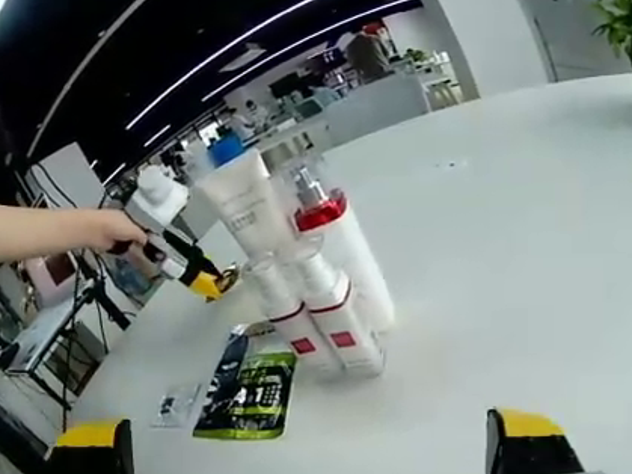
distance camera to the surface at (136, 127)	4.327 meters
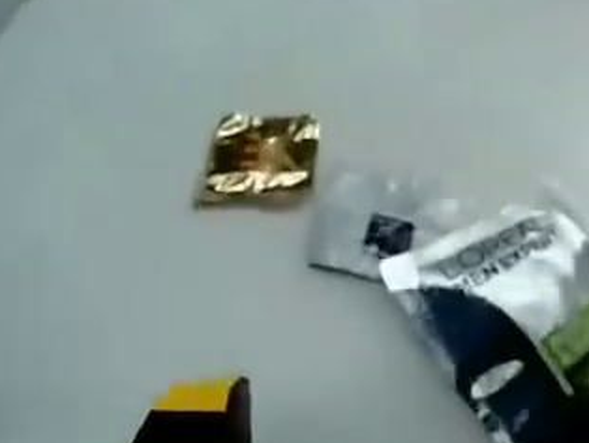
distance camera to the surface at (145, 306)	0.175 meters
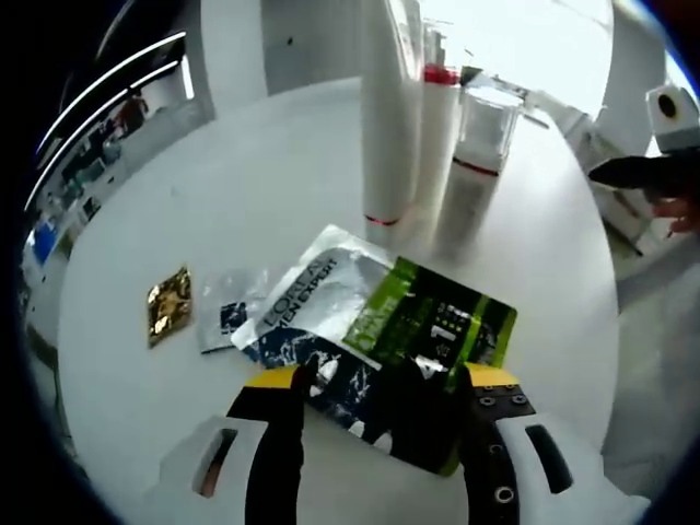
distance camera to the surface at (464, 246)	0.149 meters
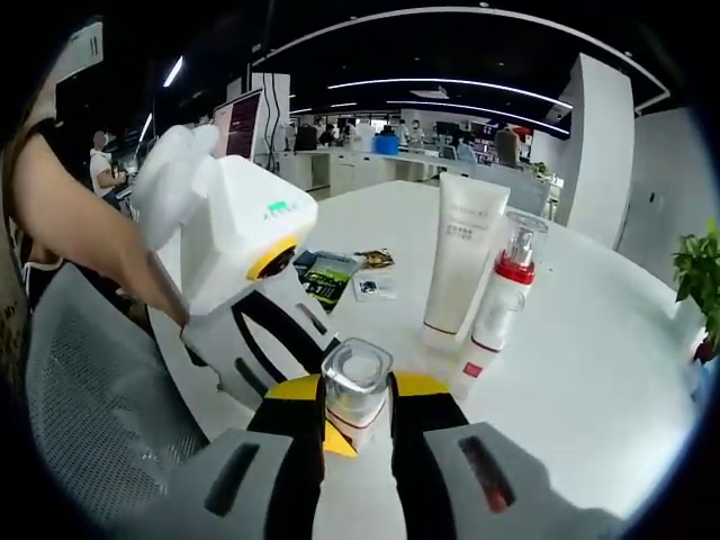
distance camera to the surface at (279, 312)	0.138 meters
